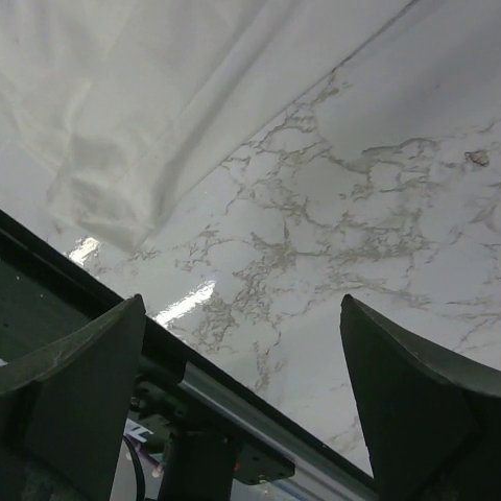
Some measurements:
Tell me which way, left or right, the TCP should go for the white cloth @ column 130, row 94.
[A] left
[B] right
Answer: [A]
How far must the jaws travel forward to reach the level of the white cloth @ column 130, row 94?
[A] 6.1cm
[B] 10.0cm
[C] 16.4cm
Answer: [B]
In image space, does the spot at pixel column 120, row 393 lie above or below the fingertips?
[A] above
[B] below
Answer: [B]
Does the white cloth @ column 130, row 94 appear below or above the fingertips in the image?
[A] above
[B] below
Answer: [A]
